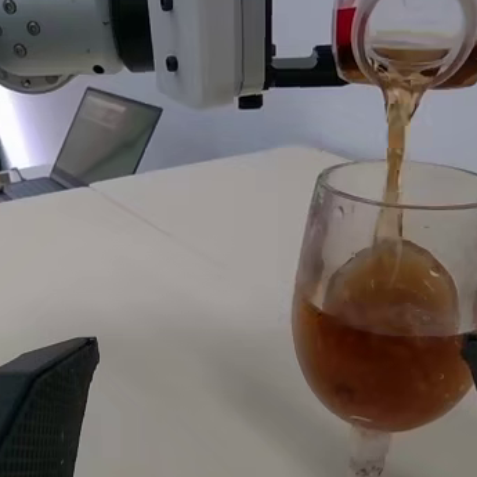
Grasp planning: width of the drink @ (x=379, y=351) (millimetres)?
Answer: 55 millimetres, roughly.
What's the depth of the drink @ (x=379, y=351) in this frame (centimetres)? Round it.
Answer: Roughly 17 centimetres from the viewpoint.
